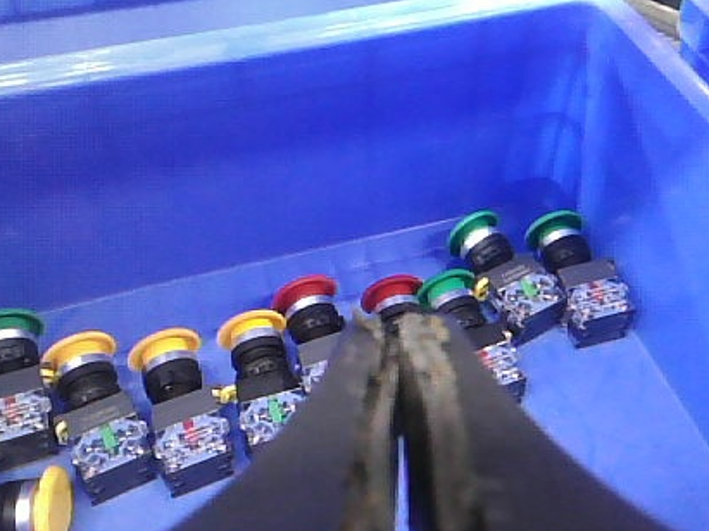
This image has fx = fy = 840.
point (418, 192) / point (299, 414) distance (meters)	0.442
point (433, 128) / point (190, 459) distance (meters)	0.223
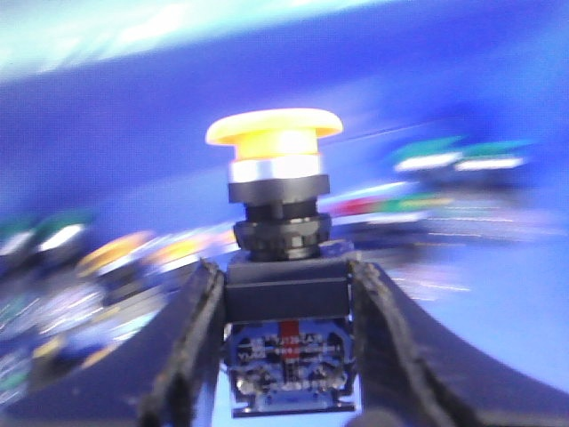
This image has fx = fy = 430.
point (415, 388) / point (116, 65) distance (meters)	0.217
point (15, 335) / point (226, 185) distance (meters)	0.184
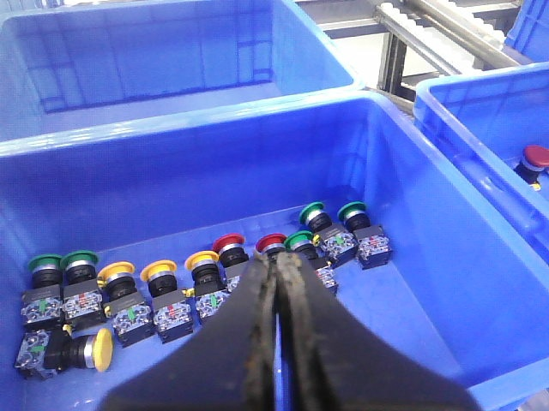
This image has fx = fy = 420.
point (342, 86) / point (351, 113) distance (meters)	0.068
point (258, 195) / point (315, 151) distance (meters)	0.088
